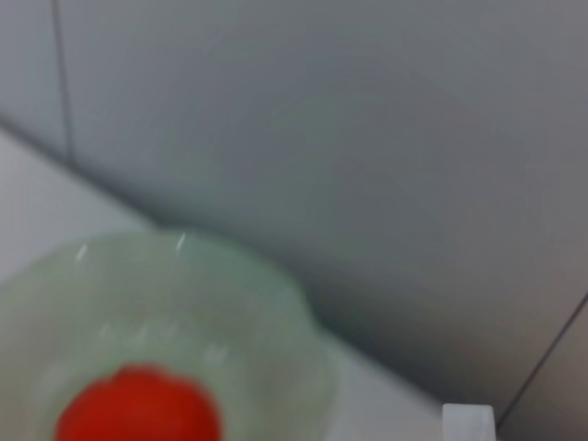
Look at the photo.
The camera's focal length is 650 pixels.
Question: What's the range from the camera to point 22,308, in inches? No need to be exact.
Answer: 16 inches

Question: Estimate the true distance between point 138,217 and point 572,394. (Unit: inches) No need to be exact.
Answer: 14 inches

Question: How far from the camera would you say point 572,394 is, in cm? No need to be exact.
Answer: 44 centimeters

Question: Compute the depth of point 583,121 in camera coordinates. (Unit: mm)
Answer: 332 millimeters

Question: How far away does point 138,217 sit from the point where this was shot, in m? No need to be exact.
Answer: 0.55 meters

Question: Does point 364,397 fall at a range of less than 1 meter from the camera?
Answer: yes

